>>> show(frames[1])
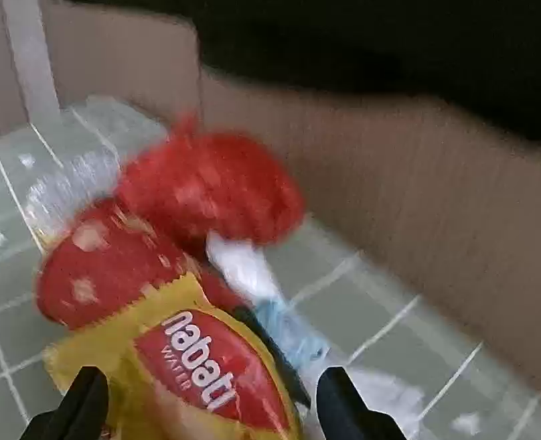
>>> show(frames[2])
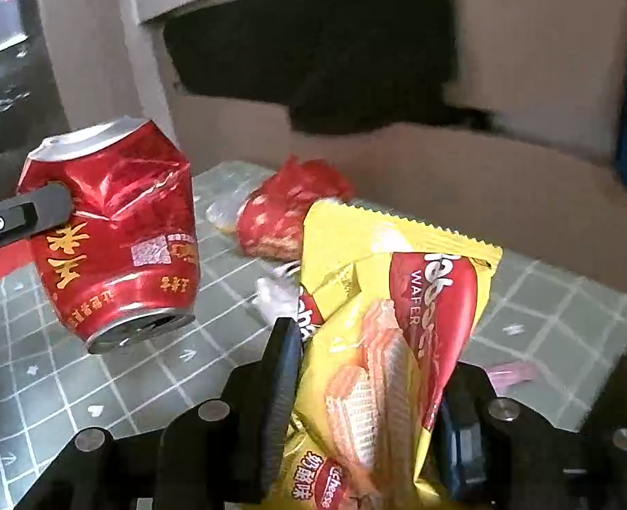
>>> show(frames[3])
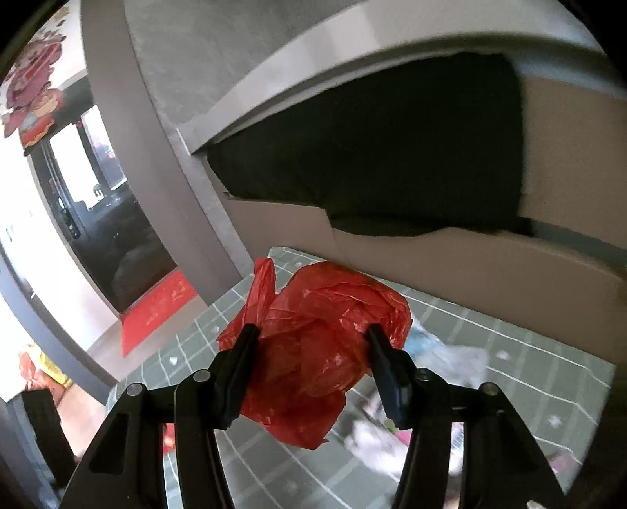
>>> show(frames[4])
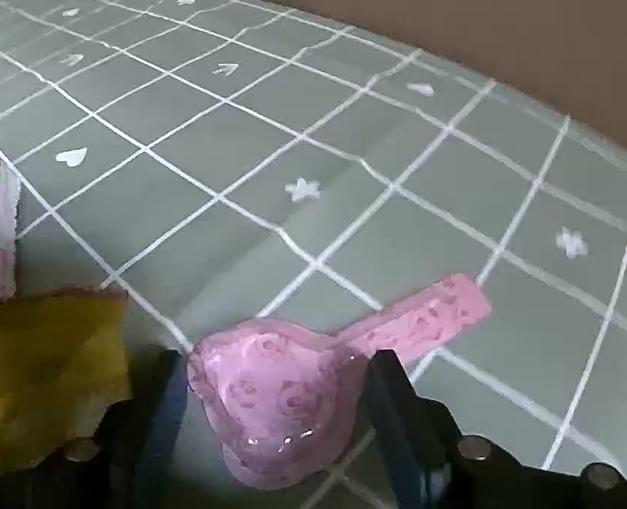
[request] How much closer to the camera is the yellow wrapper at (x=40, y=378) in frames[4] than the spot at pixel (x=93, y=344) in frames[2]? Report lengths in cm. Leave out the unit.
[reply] 6.4
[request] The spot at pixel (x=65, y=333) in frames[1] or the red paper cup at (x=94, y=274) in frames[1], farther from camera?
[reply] spot at pixel (x=65, y=333) in frames[1]
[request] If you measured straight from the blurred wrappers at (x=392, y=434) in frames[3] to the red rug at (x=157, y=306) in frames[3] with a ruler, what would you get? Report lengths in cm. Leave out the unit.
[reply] 191.1
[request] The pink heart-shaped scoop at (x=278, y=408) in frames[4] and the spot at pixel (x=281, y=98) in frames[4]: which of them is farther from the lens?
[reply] spot at pixel (x=281, y=98) in frames[4]
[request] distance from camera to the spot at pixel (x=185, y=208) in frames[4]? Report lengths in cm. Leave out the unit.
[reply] 16.4
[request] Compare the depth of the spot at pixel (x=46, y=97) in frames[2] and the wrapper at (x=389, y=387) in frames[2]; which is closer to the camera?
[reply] wrapper at (x=389, y=387) in frames[2]
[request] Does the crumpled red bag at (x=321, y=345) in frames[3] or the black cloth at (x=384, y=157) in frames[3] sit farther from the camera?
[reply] black cloth
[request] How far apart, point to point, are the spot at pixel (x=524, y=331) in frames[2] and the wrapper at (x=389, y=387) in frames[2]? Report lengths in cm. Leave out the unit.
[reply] 25.9
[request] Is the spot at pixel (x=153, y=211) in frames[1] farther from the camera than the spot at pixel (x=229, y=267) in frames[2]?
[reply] No
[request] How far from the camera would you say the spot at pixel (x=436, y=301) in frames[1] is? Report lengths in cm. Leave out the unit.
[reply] 22.7
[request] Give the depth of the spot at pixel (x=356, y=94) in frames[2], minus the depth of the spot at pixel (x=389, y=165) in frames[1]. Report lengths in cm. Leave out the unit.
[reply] 21.7
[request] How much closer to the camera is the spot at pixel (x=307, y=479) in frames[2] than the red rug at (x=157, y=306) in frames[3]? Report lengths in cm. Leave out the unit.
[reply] 148.7
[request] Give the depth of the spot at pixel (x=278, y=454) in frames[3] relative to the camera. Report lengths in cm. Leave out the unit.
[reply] 19.1
